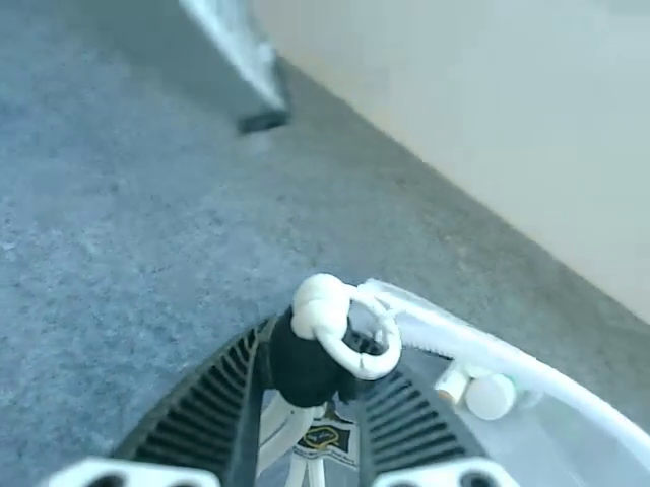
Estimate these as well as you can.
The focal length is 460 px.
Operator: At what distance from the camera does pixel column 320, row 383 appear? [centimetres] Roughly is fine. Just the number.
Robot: 11
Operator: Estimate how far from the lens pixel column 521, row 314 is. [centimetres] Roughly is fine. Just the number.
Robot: 39
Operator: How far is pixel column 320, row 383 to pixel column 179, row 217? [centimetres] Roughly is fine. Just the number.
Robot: 26
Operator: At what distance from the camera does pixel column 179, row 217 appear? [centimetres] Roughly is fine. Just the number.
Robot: 33
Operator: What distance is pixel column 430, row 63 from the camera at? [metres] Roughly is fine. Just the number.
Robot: 0.47
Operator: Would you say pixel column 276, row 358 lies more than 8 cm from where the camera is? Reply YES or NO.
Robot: YES.
